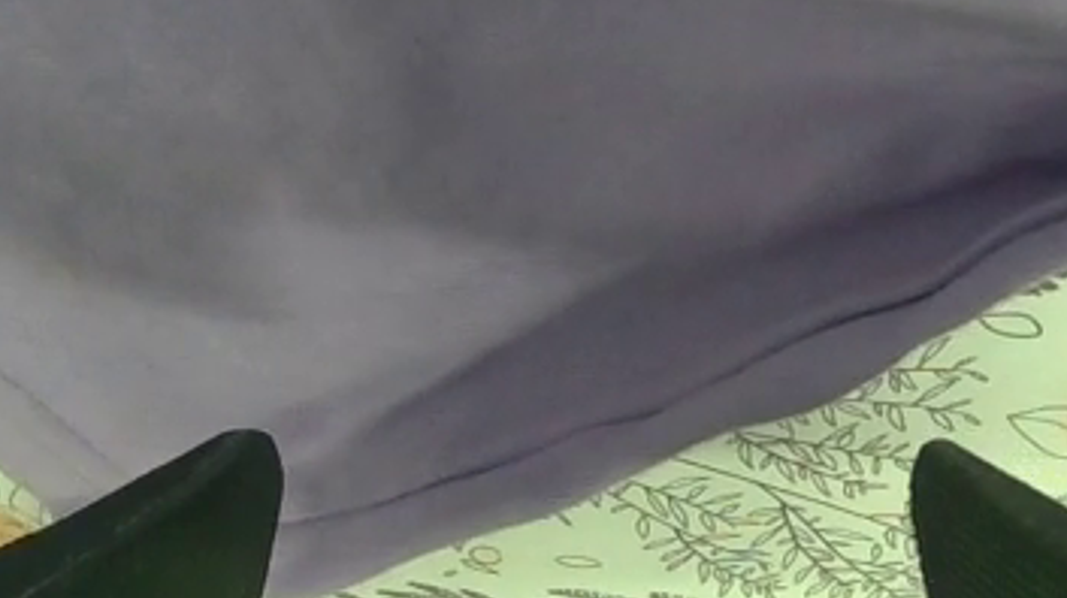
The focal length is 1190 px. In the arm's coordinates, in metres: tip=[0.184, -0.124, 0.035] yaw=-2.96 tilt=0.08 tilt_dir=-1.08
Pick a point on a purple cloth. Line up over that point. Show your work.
Purple cloth: at (460, 37)
Spot straight below the gripper: (591, 333)
Offset right in the image ≈ -0.014 m
Offset up in the image ≈ 0.048 m
Image right, in the arm's axes = (cos(yaw), sin(yaw)) = (cos(-2.96), sin(-2.96)) = (-0.984, -0.181)
Image up, in the arm's axes = (-sin(yaw), cos(yaw)) = (0.181, -0.984)
Move = offset right × image right + offset up × image up = -0.014 × (-0.984, -0.181) + 0.048 × (0.181, -0.984) = (0.022, -0.045) m
New position = tip + move = (0.184, -0.124) + (0.022, -0.045) = (0.206, -0.169) m
Distance to move = √(0.022² + (-0.045)²) = 0.050 m
Lined up already (within 0.02 m)? 0.050 ≥ 0.02, so no
